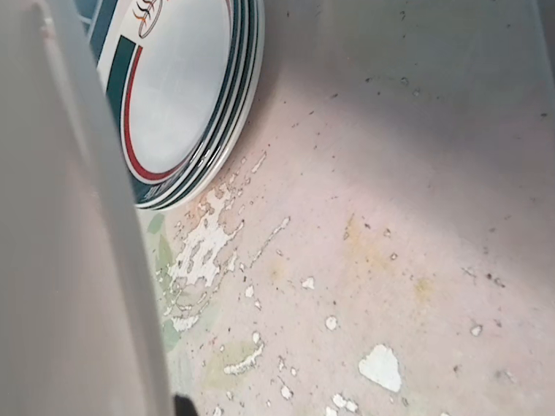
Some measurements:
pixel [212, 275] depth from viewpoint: 35.8 centimeters.
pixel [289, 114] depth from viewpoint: 32.2 centimeters.
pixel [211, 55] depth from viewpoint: 36.2 centimeters.
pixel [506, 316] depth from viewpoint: 22.6 centimeters.
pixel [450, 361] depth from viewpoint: 23.8 centimeters.
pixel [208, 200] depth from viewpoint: 37.1 centimeters.
